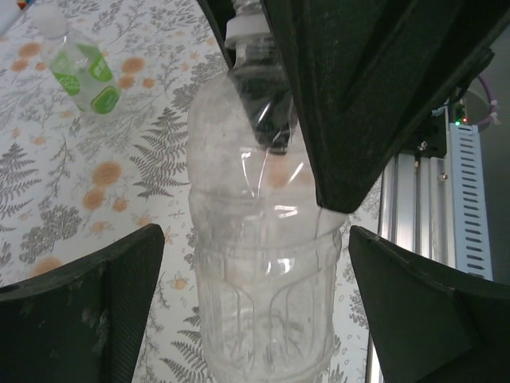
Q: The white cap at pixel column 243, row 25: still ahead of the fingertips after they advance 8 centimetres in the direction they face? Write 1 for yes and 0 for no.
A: 0
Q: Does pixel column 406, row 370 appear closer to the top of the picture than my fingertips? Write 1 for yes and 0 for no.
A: 0
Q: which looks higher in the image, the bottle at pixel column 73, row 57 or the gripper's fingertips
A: The bottle at pixel column 73, row 57
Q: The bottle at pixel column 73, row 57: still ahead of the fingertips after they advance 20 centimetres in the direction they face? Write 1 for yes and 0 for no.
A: 1
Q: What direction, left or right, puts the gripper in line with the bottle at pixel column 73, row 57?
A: Left
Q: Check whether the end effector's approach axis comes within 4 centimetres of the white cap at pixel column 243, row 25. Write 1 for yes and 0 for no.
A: 0
